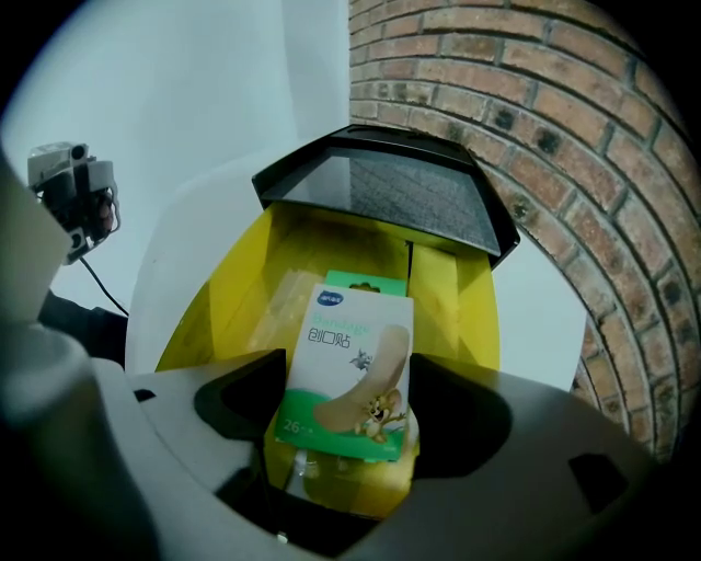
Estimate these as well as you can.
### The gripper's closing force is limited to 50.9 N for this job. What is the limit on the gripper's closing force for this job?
The closing force is limited to 50.9 N.

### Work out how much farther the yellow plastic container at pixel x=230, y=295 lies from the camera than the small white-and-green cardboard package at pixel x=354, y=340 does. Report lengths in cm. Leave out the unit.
2.1

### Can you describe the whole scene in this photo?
A gripper with dark pads is around a white and green box of bandages, above an open yellow container with a black lid. The container is on a white surface, with a brick-patterned wall to the right and a pale wall behind. On the left, a grey and black device with a cable is partly in view.

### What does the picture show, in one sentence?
It shows a gripper at a white and green bandage box, with an open yellow container that has a black lid behind it.

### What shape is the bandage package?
It is a flat rectangular box.

